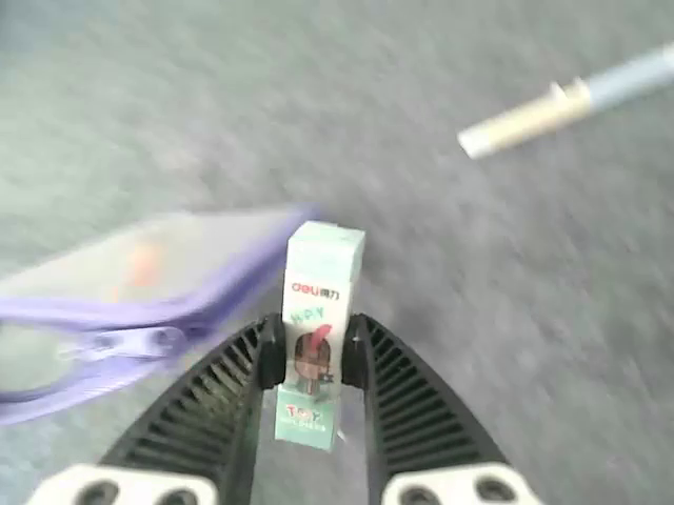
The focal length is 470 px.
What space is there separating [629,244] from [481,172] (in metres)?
0.097

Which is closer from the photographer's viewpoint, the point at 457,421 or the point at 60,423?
the point at 457,421

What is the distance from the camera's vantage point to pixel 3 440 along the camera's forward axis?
360 mm

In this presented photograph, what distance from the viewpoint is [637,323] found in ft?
0.877

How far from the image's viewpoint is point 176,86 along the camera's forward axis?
0.404 metres

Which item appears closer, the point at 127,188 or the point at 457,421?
the point at 457,421

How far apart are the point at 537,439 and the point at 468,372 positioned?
0.164ft

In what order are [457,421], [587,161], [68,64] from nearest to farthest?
[457,421]
[587,161]
[68,64]

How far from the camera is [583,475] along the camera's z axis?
0.834 ft

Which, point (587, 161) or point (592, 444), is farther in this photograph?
point (587, 161)

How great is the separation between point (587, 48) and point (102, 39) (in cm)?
40.9

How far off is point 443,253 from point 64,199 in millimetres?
322

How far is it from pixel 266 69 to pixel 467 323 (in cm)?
25.3

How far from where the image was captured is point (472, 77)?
1.095 feet

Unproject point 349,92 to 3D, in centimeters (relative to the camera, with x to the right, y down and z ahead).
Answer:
(0.2, -12.2, 35.8)

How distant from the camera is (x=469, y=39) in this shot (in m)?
0.341

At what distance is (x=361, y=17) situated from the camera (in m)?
0.371

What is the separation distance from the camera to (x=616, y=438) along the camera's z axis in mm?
255

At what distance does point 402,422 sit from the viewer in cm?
9.3

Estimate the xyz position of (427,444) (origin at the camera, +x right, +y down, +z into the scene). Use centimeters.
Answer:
(1.4, 3.4, 8.5)

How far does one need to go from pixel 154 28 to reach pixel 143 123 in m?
0.094

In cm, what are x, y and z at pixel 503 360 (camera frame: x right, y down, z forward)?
(9.3, 6.3, 28.1)

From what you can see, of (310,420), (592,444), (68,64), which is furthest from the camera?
(68,64)
